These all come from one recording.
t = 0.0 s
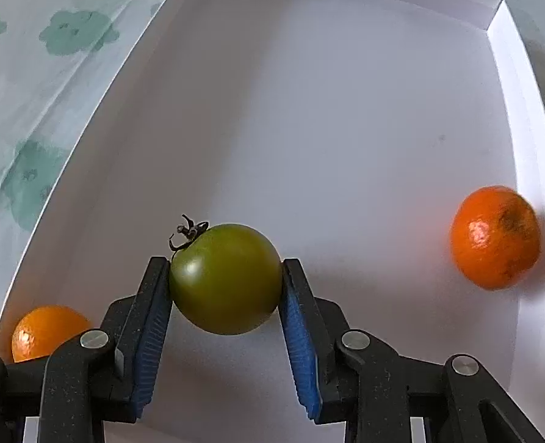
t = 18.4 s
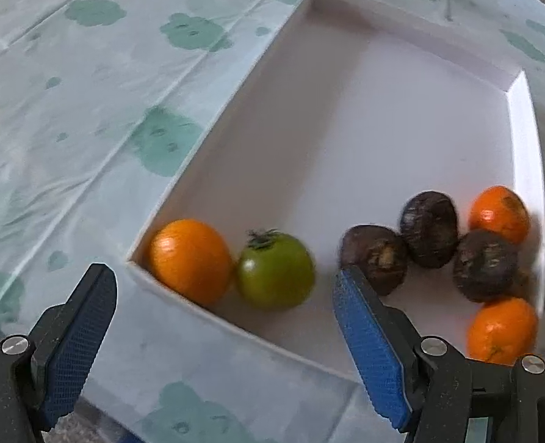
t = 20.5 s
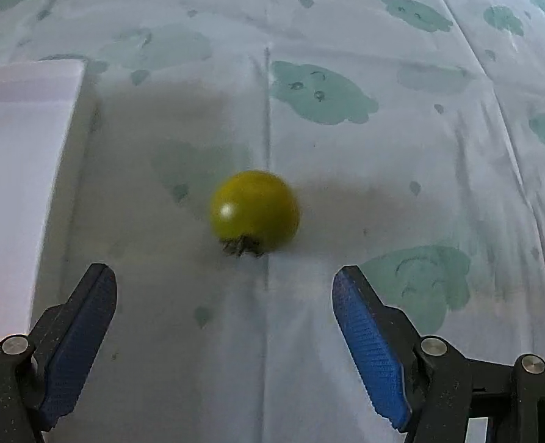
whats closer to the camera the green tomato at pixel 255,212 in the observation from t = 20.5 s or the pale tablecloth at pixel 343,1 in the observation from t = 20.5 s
green tomato
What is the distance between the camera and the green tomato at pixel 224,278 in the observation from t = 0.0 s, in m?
0.104
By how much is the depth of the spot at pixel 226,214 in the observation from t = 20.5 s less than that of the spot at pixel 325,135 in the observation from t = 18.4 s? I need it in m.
0.087
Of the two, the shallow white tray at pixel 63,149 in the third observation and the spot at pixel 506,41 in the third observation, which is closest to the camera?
shallow white tray at pixel 63,149 in the third observation
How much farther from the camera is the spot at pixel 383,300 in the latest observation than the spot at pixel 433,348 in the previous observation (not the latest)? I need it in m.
0.087
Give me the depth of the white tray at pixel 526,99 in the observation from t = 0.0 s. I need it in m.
0.169
